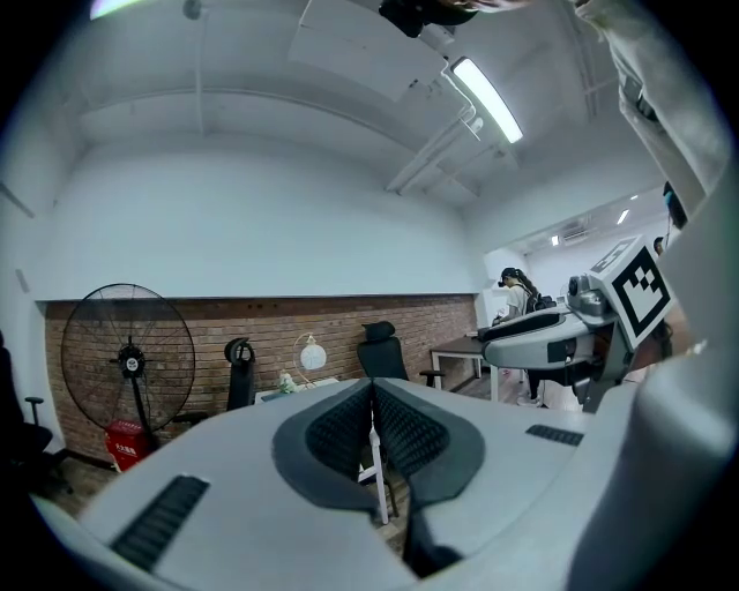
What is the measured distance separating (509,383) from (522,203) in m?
2.74

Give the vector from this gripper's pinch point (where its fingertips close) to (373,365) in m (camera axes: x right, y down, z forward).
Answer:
(0.007, 0.508, 1.226)

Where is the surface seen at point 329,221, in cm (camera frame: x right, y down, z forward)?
(-37.5, -66.8, 146.0)

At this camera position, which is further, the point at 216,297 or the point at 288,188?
the point at 288,188

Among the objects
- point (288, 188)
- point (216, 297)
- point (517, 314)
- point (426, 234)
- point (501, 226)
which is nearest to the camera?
point (216, 297)

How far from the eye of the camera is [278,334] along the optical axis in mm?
1214

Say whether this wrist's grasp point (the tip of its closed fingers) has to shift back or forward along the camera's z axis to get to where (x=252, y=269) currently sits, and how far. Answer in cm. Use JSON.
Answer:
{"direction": "forward", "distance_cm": 96.4}

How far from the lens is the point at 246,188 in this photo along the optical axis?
1.10 metres

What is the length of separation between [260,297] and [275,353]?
438 mm

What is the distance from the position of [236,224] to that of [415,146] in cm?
205.9

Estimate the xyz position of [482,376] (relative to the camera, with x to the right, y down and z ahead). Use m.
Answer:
(1.825, 1.350, 2.441)

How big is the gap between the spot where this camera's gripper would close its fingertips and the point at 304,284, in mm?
1266

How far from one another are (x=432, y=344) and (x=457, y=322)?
678 mm

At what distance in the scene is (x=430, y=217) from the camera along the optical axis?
7.591 feet

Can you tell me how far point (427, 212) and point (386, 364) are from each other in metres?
2.11

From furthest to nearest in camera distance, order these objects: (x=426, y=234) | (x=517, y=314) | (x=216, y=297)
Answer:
(x=426, y=234)
(x=517, y=314)
(x=216, y=297)

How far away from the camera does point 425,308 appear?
2088 millimetres

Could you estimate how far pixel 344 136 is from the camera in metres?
1.46

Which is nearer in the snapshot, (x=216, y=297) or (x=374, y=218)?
(x=216, y=297)

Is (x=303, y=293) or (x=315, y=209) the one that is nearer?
(x=303, y=293)

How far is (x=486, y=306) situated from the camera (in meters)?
2.64

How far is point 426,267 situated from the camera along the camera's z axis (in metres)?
2.04

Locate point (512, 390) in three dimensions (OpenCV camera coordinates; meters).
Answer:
(1.844, 1.255, 1.746)

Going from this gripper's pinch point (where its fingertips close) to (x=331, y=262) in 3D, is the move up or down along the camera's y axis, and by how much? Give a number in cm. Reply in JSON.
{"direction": "up", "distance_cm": 32.7}

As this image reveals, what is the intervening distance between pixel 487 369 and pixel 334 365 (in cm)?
268.3

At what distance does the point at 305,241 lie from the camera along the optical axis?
1.31m

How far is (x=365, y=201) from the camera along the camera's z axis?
172.3cm
